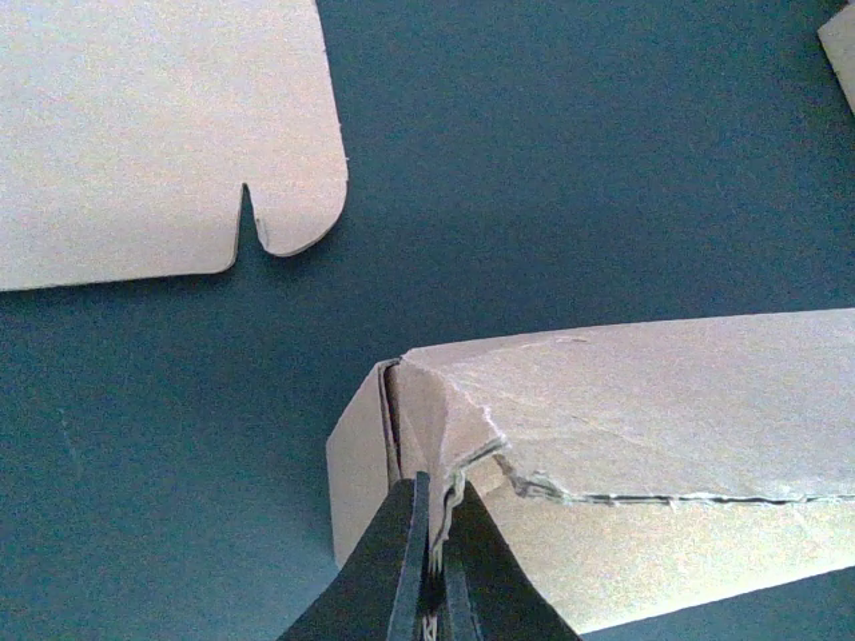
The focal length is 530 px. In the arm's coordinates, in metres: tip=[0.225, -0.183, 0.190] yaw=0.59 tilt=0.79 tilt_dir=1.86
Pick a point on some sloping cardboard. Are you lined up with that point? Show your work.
Sloping cardboard: at (143, 107)
Going straight down, the gripper lands at: (333, 493)
Offset right in the image ≈ -0.120 m
Offset up in the image ≈ 0.207 m
Image right, in the arm's axes = (cos(yaw), sin(yaw)) = (cos(0.59), sin(0.59)) = (0.831, 0.556)
Image up, in the arm's axes = (-sin(yaw), cos(yaw)) = (-0.556, 0.831)
Move = offset right × image right + offset up × image up = -0.120 × (0.831, 0.556) + 0.207 × (-0.556, 0.831) = (-0.215, 0.105) m
Target = tip + move = (0.225, -0.183) + (-0.215, 0.105) = (0.010, -0.078) m
Distance to move = √((-0.215)² + 0.105²) = 0.239 m
Lined up (within 0.02 m)? 0.239 ≥ 0.02, so no
